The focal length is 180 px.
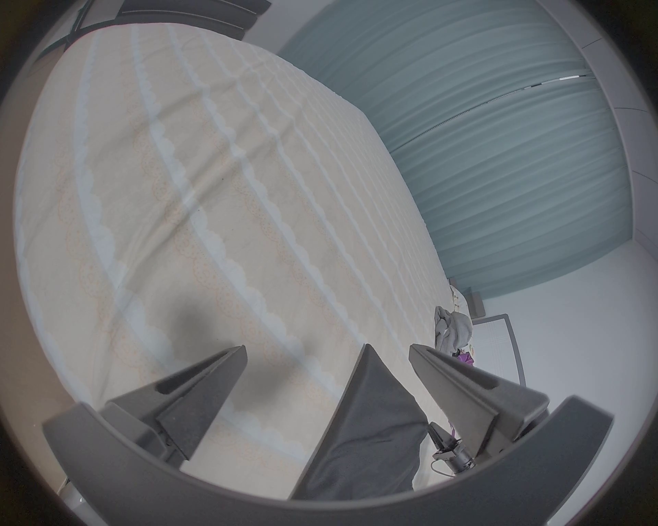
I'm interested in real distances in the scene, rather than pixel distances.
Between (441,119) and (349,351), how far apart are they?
165.9cm

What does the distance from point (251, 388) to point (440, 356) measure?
13.1 centimetres

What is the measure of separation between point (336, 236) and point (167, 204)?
20.4 cm

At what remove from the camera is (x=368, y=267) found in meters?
0.301

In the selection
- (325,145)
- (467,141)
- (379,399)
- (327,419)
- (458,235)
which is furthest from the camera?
(458,235)

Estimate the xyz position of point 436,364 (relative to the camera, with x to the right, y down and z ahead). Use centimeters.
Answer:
(5.0, 4.7, 6.8)

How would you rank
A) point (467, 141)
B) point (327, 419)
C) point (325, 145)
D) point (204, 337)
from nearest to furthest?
point (204, 337), point (327, 419), point (325, 145), point (467, 141)

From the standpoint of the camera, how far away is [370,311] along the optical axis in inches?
10.51

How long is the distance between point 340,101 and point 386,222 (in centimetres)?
68.2

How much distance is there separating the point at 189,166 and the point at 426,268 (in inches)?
31.36

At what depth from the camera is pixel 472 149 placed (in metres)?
0.978

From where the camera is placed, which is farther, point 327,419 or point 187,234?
point 327,419

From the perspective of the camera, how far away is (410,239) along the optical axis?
606 mm

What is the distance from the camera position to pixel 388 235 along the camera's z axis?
429 mm

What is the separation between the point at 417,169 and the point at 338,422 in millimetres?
1632

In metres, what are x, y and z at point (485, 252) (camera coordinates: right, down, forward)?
(1.433, -0.102, 1.293)

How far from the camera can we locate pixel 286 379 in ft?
0.447

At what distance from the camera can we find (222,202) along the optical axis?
0.461 ft

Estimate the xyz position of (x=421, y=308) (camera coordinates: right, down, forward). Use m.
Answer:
(0.276, 0.133, 0.482)

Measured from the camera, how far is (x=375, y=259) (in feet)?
1.091

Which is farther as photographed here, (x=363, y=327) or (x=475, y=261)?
(x=475, y=261)

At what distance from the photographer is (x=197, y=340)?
0.322 feet

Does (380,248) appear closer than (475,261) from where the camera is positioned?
Yes
